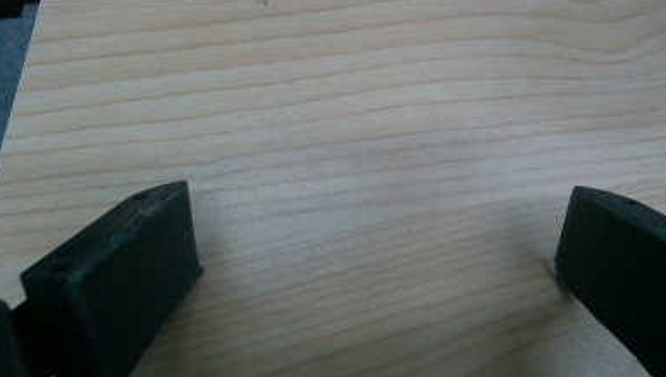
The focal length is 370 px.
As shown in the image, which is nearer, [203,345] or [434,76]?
[203,345]

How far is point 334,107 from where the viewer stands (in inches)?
4.61

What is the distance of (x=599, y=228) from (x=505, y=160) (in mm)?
41

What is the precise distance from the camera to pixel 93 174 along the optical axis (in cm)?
10.8

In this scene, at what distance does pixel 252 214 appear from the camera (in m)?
0.103

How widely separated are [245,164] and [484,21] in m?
0.099

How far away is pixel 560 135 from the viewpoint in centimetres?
11.2

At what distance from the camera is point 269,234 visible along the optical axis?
3.94 inches

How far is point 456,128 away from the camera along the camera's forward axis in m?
0.113

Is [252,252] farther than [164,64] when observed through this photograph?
No

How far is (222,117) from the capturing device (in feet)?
0.381

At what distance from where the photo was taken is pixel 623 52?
12.5 centimetres

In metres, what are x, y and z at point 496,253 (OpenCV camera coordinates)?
(0.043, 0.017, 0.097)

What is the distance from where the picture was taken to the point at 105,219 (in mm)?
68

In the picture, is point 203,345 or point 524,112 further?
point 524,112

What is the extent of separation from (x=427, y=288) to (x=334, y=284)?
23 millimetres

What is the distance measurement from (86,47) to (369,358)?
135 millimetres

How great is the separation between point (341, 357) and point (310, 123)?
0.217ft

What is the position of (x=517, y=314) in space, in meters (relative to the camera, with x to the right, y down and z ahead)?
(0.045, 0.031, 0.090)

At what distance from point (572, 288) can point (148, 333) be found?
3.70 inches

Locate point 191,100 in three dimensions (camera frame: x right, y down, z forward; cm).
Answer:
(-4.5, -2.8, 11.9)
